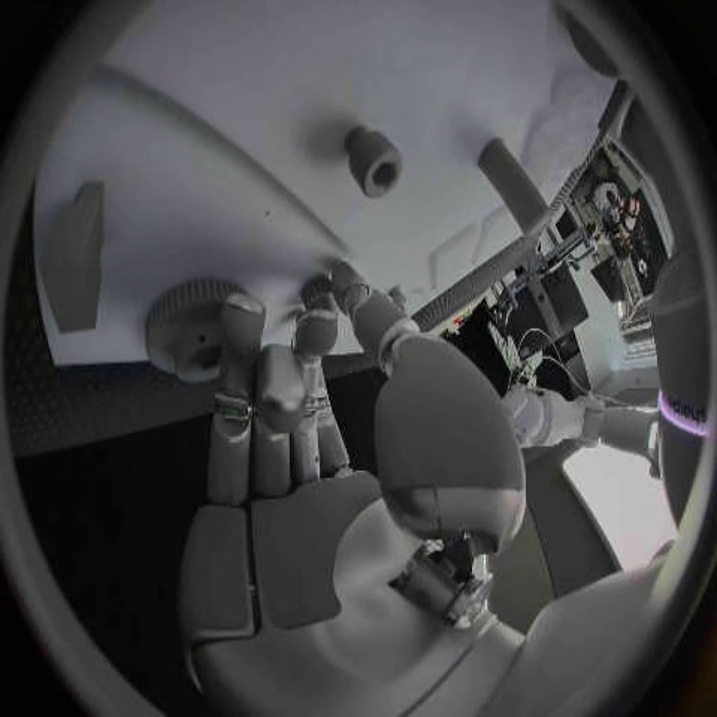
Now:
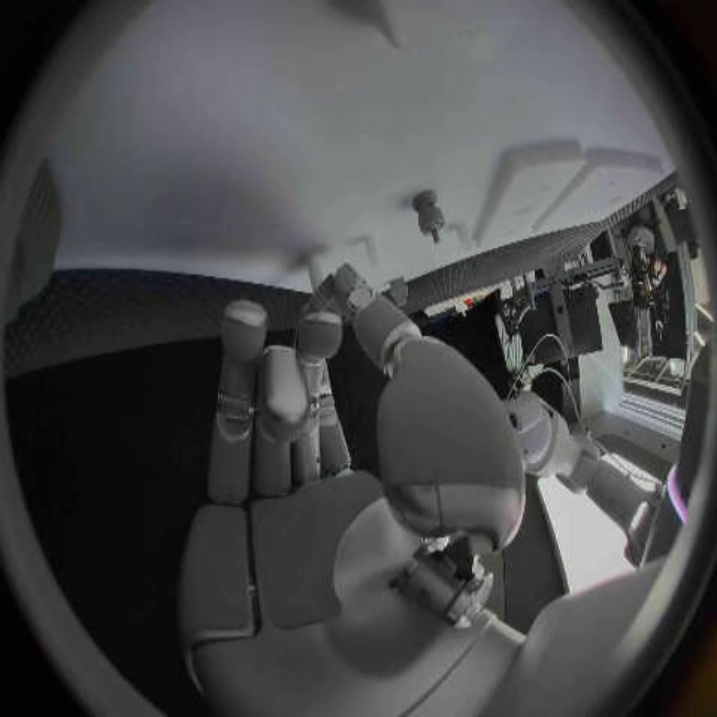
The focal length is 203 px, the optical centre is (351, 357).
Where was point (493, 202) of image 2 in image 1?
[434, 272]
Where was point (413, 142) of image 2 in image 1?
[382, 274]
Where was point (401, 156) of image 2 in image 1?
[378, 281]
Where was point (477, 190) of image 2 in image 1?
[422, 271]
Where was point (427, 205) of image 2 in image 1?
[395, 292]
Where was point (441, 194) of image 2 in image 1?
[402, 282]
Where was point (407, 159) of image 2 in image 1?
[381, 280]
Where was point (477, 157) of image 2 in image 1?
[416, 262]
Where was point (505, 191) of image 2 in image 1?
[438, 267]
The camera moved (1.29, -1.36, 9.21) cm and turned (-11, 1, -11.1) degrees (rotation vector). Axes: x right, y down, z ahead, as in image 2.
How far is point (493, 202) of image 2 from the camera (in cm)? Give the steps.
Match in image 1: (434, 272)
Lens distortion: too large to triangulate
Estimated depth ≈ 9.5 cm
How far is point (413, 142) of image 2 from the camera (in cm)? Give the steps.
Match in image 1: (382, 274)
Lens distortion: too large to triangulate
Estimated depth ≈ 5.9 cm
